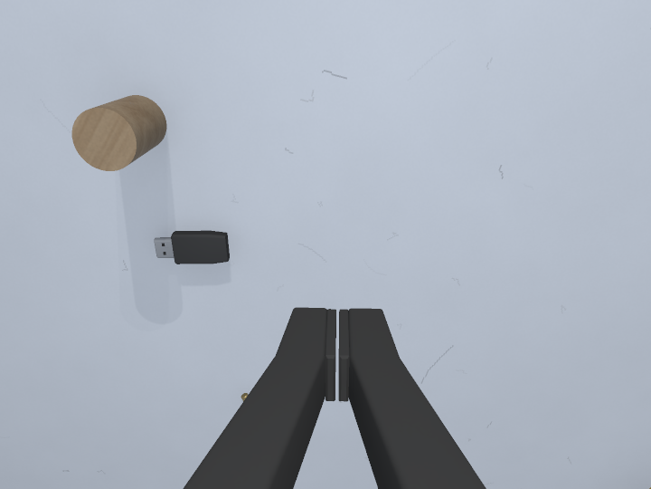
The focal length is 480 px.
1. Nearer to camera: the cylinder seen at (118, 131), or the point at (232, 265)?
the cylinder seen at (118, 131)
2. What's the z-distance of the plug seen at (193, 247) from the camera, in m?
approx. 0.178 m
3. Which is farther out, the point at (514, 401) or the point at (213, 158)?
the point at (514, 401)
